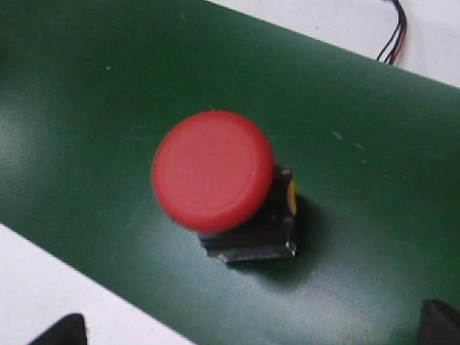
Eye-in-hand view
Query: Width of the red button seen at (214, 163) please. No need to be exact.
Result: The red button seen at (214, 163): about 4 centimeters.
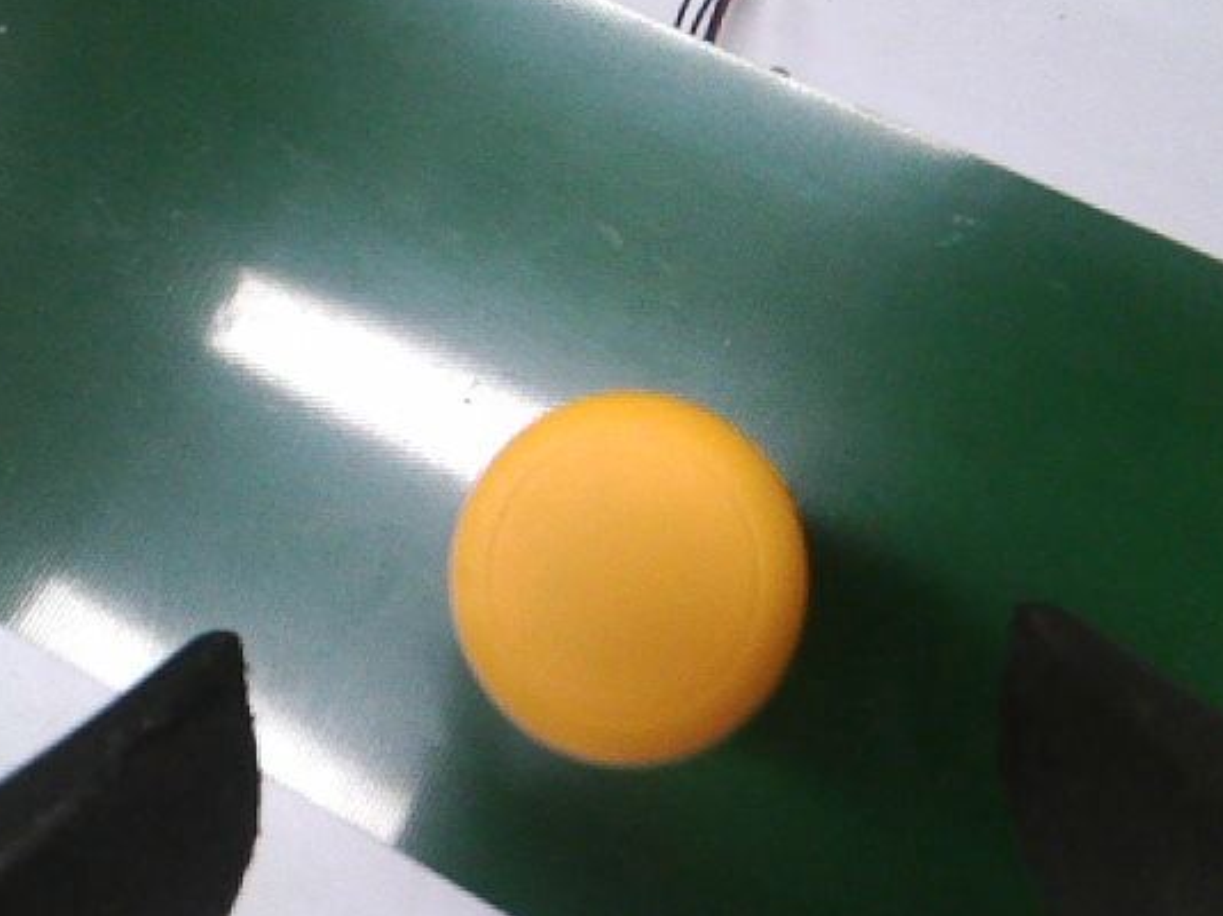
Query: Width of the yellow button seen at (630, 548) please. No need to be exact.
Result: The yellow button seen at (630, 548): about 4 centimeters.
